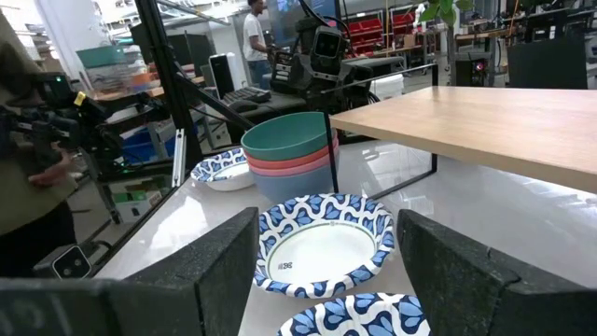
[request] How far away from the fingertips is the patterned bowl @ (x=324, y=244)?
[reply] 281 mm
